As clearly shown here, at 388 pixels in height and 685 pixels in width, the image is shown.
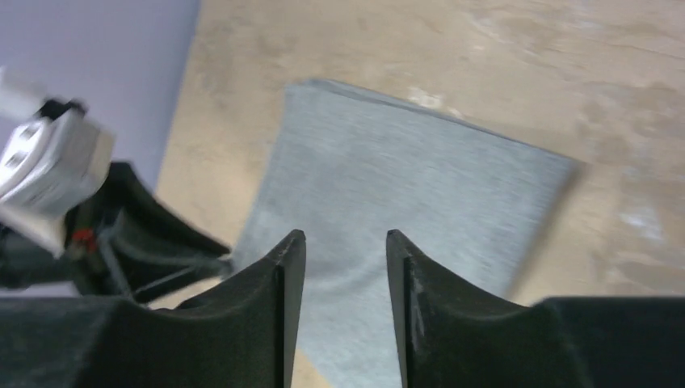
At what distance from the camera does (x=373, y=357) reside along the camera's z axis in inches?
12.11

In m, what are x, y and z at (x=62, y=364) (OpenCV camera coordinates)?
(-0.025, 0.014, 0.030)

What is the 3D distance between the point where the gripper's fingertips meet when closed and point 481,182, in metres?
0.141

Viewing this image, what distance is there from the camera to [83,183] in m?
0.176

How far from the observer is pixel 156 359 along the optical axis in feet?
0.131

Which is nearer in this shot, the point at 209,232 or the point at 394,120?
the point at 394,120

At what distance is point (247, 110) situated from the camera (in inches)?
16.10

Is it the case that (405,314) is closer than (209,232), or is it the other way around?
(405,314)

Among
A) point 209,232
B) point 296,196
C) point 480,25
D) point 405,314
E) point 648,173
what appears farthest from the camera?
point 209,232

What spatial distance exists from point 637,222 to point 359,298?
21.0 cm

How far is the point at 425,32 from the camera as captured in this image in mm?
274

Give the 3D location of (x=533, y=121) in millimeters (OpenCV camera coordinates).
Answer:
(121, -51, 229)

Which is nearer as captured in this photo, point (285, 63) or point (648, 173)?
point (648, 173)

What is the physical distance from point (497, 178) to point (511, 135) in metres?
0.030

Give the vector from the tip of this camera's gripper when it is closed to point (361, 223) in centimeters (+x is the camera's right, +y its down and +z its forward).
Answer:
(1.3, 0.6, 16.3)

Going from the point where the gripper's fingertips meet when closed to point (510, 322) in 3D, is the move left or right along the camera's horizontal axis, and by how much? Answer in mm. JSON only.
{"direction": "right", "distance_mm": 21}

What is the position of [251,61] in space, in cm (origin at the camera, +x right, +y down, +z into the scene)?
(-11.3, -16.0, 40.3)

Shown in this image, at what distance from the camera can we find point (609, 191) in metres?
0.205

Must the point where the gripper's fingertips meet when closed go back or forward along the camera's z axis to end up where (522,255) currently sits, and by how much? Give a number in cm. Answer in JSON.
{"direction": "forward", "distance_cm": 8.4}

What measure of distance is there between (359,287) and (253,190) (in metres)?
0.175

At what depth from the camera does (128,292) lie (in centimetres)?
25.7

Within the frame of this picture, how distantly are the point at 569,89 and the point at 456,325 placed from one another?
0.223m

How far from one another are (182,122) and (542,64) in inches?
17.92

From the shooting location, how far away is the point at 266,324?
0.075 metres

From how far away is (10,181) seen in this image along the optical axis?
16.1 cm

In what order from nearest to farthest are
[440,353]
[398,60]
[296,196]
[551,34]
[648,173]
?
[440,353] → [648,173] → [551,34] → [398,60] → [296,196]

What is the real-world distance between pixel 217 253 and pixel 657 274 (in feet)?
1.004
